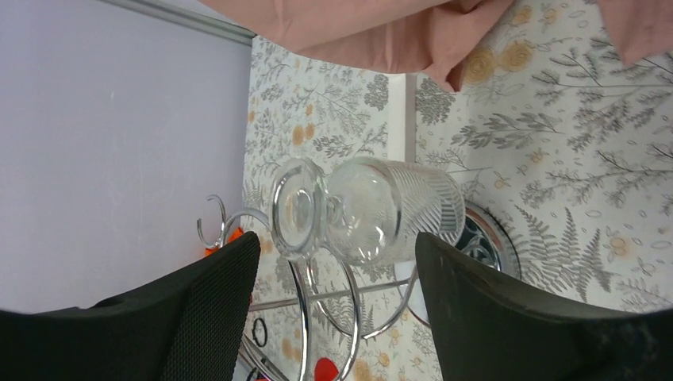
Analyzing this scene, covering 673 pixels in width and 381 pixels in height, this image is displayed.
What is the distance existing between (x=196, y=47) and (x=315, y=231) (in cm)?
77.5

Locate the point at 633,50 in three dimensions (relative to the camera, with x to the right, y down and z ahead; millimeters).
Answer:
(209, -103, 242)

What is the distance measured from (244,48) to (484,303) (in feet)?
2.98

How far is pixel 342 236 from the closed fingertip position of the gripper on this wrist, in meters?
0.05

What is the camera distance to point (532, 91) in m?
0.32

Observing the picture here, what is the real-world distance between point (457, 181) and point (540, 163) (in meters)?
0.09

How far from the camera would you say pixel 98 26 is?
67.1 centimetres

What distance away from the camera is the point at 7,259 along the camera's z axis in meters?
0.62

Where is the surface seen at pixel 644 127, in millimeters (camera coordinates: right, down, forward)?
(227, -50, 253)

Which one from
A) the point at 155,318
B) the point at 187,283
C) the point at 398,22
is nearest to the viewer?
the point at 155,318

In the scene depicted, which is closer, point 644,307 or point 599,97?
point 644,307

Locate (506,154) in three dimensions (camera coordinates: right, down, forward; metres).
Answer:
(0.163, -0.039, 0.334)

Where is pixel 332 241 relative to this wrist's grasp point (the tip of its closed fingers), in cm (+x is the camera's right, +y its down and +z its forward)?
(-0.4, 0.9, 5.1)

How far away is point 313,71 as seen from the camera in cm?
60.5

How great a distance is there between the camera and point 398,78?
0.42m

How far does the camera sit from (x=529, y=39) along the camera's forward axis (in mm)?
319

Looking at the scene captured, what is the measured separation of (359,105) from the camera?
0.51m

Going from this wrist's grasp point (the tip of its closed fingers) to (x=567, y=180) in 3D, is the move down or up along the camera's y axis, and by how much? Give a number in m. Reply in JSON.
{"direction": "up", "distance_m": 0.030}

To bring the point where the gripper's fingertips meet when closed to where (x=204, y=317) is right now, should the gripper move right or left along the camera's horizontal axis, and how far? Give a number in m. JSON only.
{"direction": "left", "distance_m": 0.033}

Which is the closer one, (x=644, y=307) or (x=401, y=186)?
(x=401, y=186)

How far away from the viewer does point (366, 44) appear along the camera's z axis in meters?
0.32

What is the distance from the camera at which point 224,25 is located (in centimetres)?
79.4

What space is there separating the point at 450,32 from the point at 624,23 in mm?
135

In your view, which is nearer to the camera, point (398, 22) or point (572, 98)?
point (572, 98)

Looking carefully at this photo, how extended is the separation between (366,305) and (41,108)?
68.8cm

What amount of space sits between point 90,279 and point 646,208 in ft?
2.90

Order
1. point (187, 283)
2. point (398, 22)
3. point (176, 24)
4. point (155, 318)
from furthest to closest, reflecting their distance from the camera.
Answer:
point (176, 24), point (398, 22), point (187, 283), point (155, 318)
